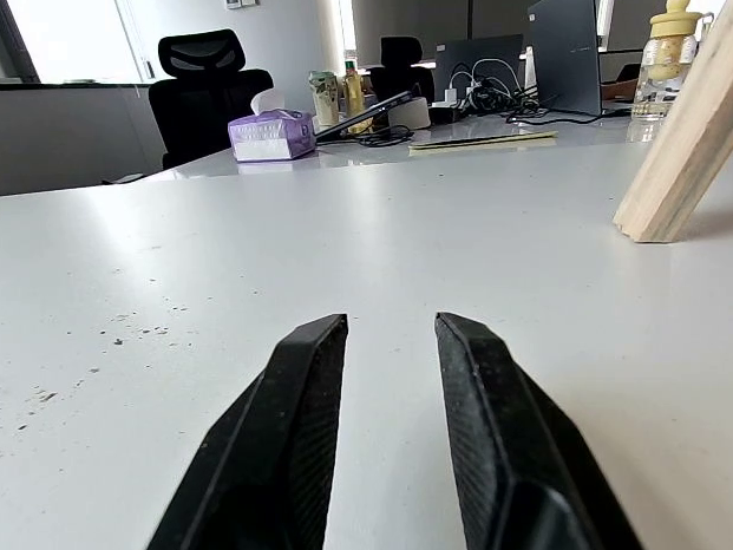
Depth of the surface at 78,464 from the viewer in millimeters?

I'd estimate 133 mm.

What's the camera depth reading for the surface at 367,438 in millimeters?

Depth: 126 mm.

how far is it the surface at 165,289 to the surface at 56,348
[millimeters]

I get 71 mm.

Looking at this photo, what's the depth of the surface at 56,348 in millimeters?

Maybe 205 mm.

